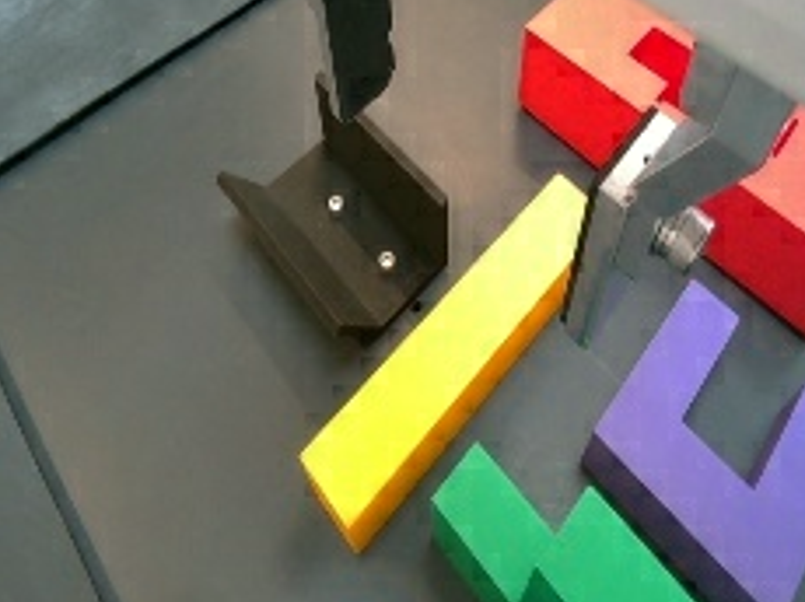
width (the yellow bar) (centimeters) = 5
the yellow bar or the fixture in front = yellow bar
